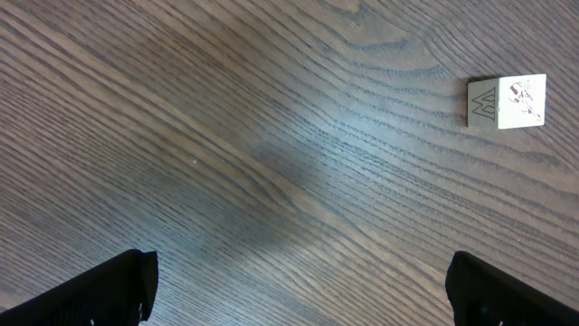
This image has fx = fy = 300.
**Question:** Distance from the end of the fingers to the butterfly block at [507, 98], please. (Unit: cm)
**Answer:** 17.0 centimetres.

